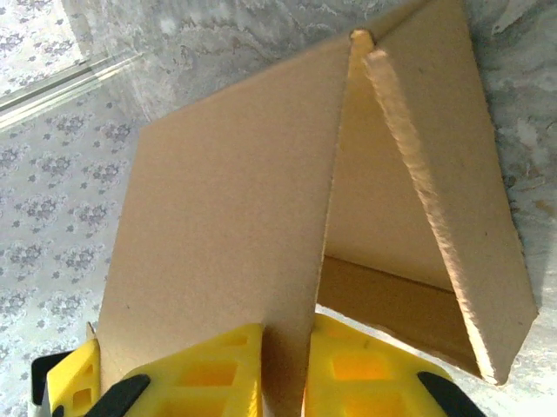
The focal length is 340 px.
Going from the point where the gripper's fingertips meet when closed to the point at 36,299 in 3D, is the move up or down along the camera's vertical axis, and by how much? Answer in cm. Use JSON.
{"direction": "down", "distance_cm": 12.8}

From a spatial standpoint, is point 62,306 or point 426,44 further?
point 62,306

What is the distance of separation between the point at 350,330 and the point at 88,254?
0.68m

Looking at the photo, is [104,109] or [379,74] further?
[104,109]

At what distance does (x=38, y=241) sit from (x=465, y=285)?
2.367 feet

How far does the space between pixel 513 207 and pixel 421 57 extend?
0.08 m

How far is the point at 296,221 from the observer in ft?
0.30

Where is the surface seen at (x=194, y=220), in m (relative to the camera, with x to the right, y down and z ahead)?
(-0.034, 0.005, 0.138)

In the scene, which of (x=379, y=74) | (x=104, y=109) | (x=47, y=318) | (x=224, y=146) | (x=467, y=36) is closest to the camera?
(x=379, y=74)

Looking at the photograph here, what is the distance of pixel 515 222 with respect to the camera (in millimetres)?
129

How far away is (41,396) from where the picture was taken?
25.4cm

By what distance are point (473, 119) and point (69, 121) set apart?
0.75m

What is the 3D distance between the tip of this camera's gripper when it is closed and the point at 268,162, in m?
0.05

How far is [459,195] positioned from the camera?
9.7 cm

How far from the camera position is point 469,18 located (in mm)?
100

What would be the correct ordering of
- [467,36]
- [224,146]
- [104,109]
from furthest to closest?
[104,109]
[224,146]
[467,36]

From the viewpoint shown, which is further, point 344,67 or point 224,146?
point 224,146

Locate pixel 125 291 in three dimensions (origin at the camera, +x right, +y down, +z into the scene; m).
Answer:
(-0.086, 0.046, 0.189)

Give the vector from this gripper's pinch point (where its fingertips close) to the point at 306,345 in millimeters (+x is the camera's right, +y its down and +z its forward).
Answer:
(5, -3, -14)

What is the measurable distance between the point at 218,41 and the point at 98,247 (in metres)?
0.56

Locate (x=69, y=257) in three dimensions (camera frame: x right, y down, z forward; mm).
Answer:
(-395, 91, 632)

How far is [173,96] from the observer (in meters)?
0.36

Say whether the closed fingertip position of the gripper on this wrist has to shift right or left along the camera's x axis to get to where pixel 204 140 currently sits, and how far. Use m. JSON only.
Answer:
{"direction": "left", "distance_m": 0.033}

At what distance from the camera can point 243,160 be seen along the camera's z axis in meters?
0.12

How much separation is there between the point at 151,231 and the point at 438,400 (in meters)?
0.15

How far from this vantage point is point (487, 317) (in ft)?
0.38

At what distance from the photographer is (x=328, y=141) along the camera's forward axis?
0.279 ft
